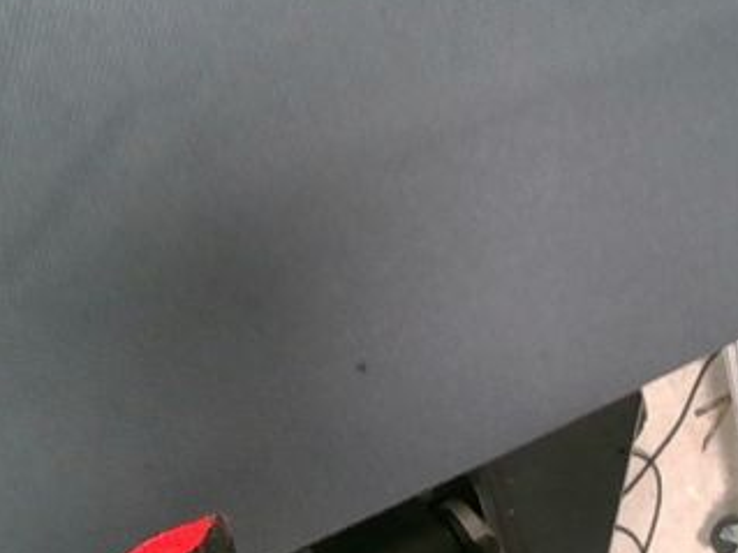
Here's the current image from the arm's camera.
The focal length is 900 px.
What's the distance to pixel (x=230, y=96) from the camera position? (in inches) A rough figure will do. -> 5
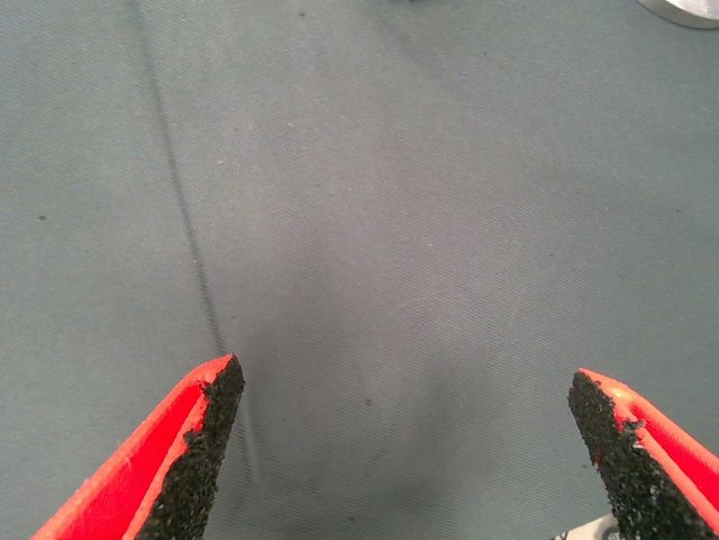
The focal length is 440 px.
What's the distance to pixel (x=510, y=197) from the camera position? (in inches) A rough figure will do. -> 7
